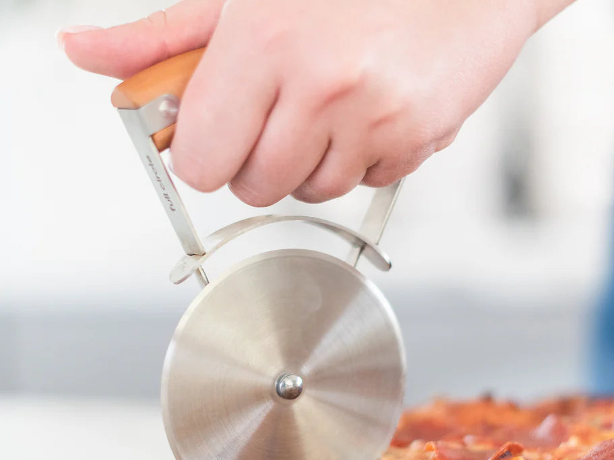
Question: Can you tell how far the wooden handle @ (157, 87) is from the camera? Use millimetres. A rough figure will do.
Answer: 404

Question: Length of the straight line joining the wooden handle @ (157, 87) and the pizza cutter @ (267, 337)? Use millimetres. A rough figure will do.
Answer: 97

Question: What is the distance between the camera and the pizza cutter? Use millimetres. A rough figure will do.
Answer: 449

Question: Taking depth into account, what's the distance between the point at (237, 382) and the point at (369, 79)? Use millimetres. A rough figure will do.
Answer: 118

